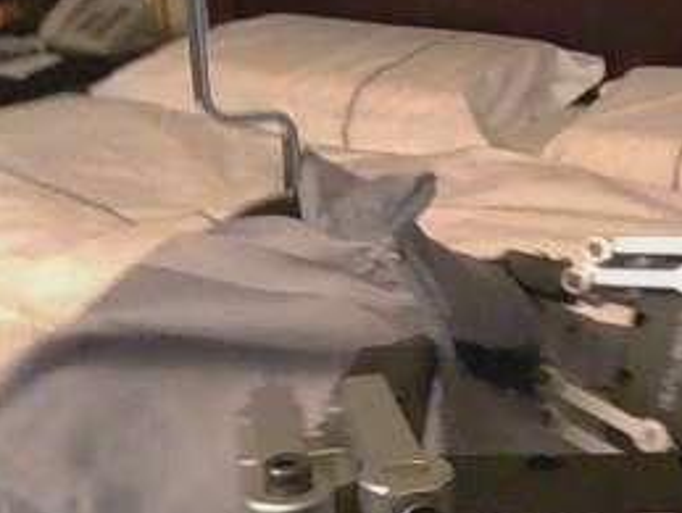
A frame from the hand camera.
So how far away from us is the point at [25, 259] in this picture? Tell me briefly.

Maybe 1.21 m.

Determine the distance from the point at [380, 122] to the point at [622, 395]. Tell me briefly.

roughly 1.32 m

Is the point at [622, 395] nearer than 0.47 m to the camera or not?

yes

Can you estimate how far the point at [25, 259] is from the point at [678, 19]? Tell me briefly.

It's about 1.07 m.

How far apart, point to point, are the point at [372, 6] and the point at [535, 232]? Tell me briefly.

Best guess: 1.14 m.

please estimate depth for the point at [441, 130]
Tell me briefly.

Looks like 1.55 m.

